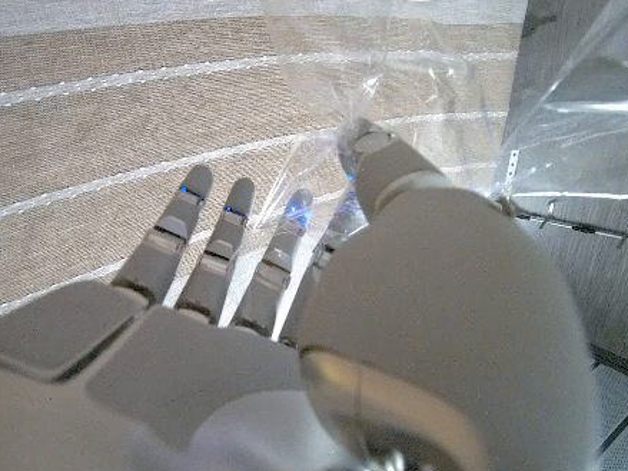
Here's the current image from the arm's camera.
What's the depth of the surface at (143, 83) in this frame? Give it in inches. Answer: Around 14.8 in.
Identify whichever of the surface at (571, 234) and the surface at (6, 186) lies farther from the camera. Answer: My answer is the surface at (571, 234).
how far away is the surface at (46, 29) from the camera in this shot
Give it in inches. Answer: 12.2 in or so.
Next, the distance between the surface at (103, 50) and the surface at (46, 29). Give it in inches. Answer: approx 2.2 in
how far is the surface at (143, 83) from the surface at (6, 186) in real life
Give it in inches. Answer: They're about 7.6 in apart.
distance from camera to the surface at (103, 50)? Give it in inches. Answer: The surface at (103, 50) sits about 13.5 in away.
